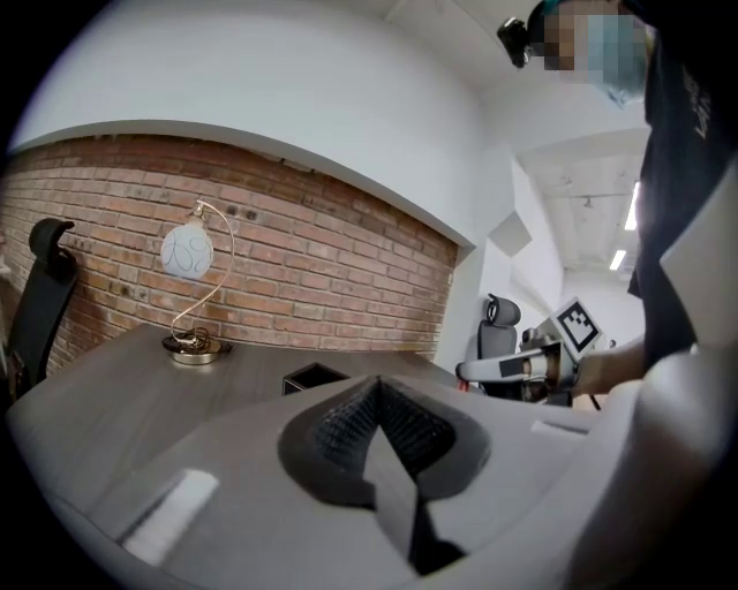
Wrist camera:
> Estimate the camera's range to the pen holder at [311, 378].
Roughly 11.6in
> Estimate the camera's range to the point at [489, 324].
Roughly 28.7in
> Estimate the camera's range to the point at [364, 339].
Roughly 30.0in
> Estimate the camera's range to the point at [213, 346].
Roughly 15.2in
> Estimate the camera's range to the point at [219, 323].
Roughly 19.1in
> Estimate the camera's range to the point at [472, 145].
Roughly 32.5in
